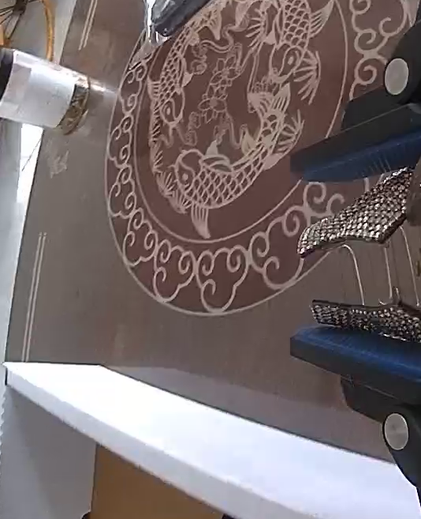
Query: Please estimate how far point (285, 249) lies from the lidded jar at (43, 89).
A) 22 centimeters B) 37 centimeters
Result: B
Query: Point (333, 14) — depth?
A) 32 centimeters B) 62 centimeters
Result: A
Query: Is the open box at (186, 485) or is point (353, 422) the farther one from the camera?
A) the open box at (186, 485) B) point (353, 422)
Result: B
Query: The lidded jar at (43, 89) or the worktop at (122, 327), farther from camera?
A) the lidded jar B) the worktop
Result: A
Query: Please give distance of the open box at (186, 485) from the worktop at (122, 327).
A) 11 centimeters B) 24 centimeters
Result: B
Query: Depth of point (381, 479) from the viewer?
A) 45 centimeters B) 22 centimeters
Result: B
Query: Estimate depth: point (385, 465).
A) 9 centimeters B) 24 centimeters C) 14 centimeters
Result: B
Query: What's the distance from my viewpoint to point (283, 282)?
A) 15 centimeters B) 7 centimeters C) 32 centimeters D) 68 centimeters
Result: C
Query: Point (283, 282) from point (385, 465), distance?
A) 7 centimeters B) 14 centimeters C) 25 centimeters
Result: B
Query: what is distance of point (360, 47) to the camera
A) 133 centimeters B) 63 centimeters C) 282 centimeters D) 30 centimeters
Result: D
